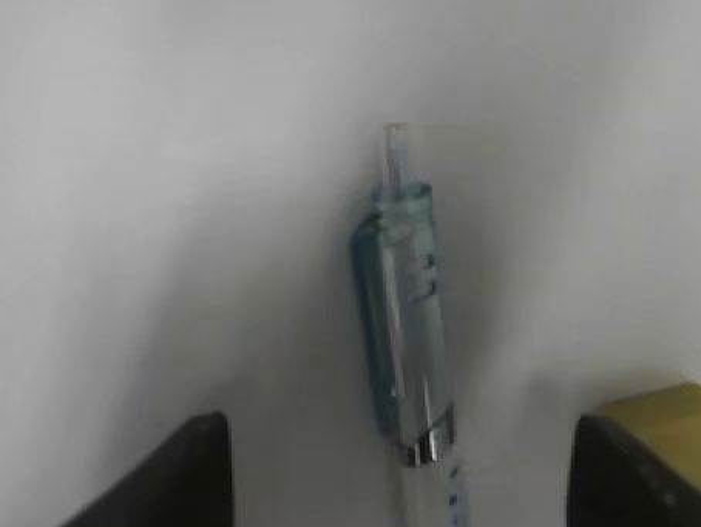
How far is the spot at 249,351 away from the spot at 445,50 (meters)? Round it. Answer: ~0.06 meters
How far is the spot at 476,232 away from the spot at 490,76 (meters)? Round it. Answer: ~0.03 meters
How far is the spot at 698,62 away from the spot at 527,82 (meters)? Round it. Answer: ~0.03 meters
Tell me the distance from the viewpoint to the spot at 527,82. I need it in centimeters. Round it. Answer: ~13 centimeters
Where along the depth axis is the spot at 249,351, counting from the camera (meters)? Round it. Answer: ~0.14 meters
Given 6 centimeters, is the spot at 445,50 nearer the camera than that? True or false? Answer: false
